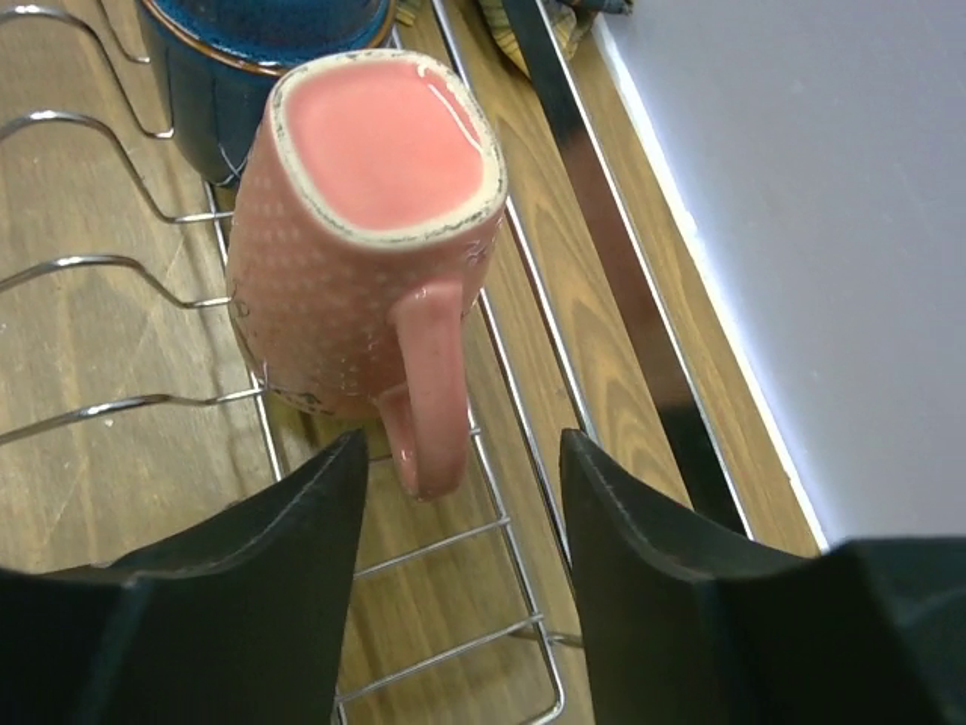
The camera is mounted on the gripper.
To close the gap between the pink mug and the blue cup by moving only the blue cup, which way should the arm slide it in the image, right or left? Answer: Right
Does hugging the right side of the frame give less or more clearance from the blue cup than hugging the left side? Answer: More
Turn the image a quarter turn anticlockwise: which of the blue cup or the pink mug is then nearer the right-hand edge? Answer: The pink mug
